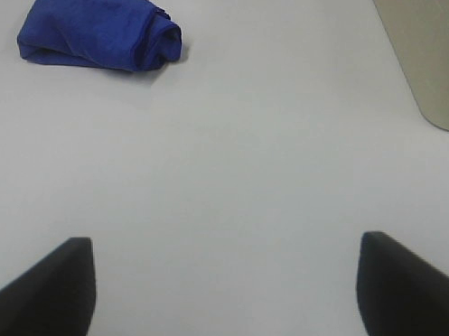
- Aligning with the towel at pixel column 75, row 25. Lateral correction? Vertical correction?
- The lateral and vertical move bringing the gripper in line with the towel is 14.3 cm to the left and 2.5 cm up.
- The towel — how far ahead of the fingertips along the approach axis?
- The gripper's remaining advance to be level with the towel is 38.0 cm.
